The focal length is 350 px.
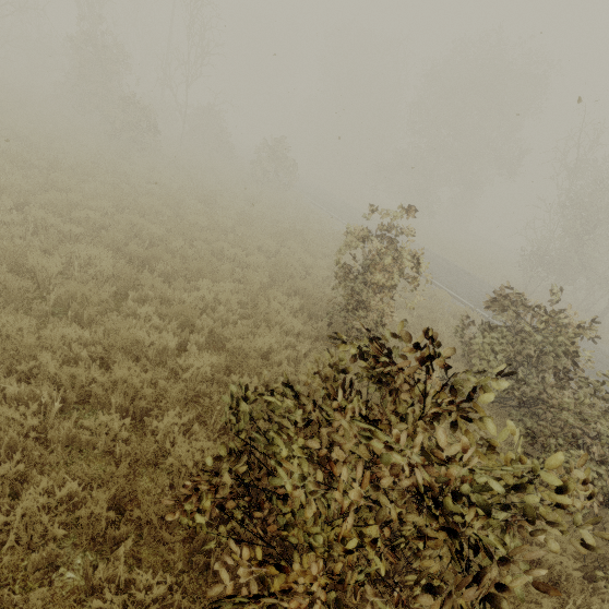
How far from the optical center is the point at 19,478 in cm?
318

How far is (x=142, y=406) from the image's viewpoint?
4403 millimetres

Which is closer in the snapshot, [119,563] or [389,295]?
[119,563]

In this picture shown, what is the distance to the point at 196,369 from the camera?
17.3 feet

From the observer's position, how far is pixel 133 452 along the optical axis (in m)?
3.83

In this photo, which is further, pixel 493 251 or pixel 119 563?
pixel 493 251

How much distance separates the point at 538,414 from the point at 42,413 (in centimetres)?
831

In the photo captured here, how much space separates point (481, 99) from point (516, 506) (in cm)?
3453

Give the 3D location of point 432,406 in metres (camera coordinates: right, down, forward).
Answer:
(0.94, 0.75, 2.53)

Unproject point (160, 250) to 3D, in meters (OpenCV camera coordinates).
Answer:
(-3.40, -1.26, 8.32)

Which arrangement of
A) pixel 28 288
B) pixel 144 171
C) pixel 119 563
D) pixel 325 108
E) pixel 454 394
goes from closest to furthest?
pixel 454 394 → pixel 119 563 → pixel 28 288 → pixel 144 171 → pixel 325 108

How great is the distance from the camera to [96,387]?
14.4ft

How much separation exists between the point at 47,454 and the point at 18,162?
10.3 m

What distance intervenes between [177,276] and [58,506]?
563 centimetres

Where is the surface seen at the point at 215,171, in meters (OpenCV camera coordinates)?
(-5.20, -7.71, 20.80)

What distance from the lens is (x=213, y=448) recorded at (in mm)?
4075

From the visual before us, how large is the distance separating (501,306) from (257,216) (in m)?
10.8

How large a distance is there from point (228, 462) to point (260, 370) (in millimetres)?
2804

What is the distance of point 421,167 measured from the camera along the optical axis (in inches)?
1257

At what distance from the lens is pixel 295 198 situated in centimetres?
2480

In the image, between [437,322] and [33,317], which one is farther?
[437,322]

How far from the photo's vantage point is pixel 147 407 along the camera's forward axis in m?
4.60

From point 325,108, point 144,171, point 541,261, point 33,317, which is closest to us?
point 33,317
